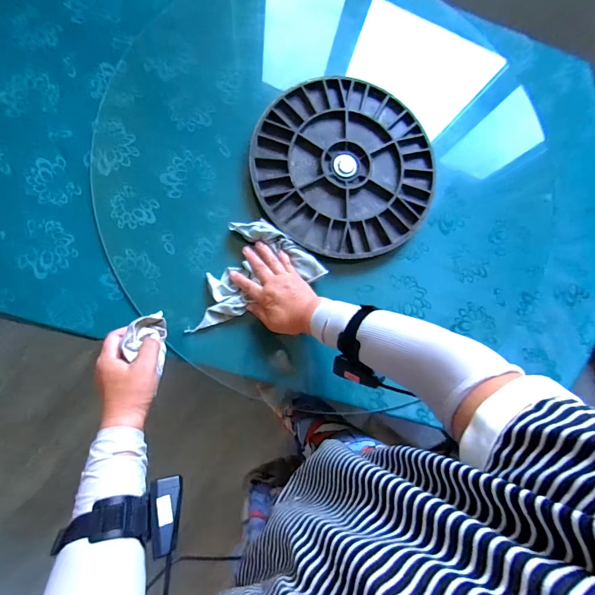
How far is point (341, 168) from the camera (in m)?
0.584
